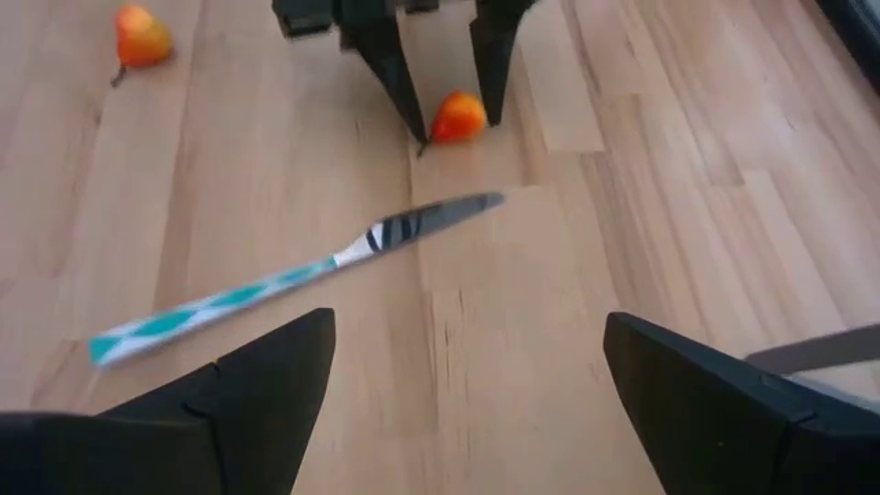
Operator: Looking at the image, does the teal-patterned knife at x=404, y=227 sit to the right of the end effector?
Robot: no
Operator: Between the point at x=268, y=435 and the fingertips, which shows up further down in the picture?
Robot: the point at x=268, y=435
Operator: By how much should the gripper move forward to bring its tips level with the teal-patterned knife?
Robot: 15.3 centimetres
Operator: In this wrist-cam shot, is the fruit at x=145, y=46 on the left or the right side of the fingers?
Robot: left
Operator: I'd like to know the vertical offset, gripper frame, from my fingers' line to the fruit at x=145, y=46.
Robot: 7.8 centimetres up
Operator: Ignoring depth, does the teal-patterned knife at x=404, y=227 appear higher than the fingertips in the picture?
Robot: yes
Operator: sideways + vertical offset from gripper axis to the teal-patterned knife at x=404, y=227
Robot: 2.9 centimetres left, 2.3 centimetres down
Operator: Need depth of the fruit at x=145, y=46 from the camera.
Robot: 27.5 centimetres
